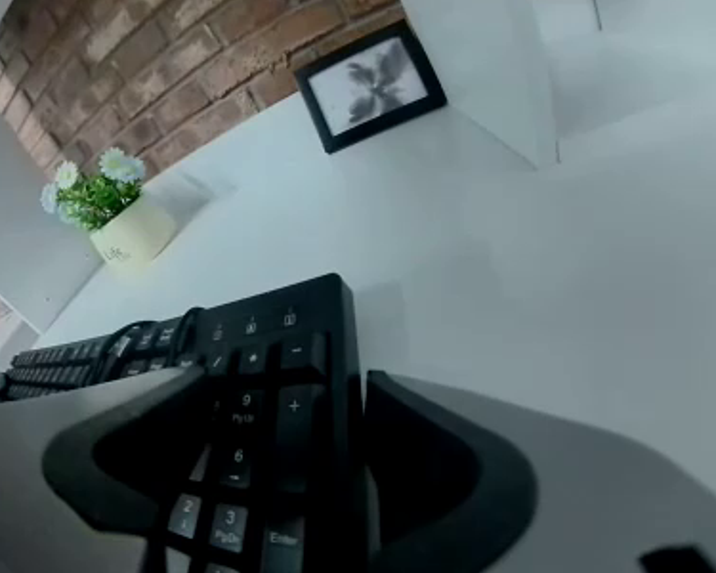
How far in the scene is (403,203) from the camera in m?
0.21

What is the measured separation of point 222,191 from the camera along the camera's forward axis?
0.39 m

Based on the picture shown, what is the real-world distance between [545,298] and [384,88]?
11.25 inches

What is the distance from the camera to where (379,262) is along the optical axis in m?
0.18

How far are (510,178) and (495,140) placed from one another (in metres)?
0.06

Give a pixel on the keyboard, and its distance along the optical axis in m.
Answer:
(268, 361), 0.114 m

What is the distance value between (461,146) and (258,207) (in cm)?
22.0

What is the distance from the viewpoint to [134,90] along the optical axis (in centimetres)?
31.4

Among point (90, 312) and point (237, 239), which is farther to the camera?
point (90, 312)

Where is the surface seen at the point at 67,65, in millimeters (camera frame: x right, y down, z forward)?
(-498, -376, 245)

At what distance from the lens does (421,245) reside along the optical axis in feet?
0.58

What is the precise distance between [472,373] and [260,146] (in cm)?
37.0

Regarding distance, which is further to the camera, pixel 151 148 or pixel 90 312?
pixel 151 148

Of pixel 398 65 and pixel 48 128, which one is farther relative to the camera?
pixel 48 128

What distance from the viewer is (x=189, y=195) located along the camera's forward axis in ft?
1.29

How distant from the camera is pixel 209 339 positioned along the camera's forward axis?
0.13 meters

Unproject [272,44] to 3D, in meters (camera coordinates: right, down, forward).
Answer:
(-0.108, -0.344, 0.310)

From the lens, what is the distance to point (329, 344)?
4.73 inches
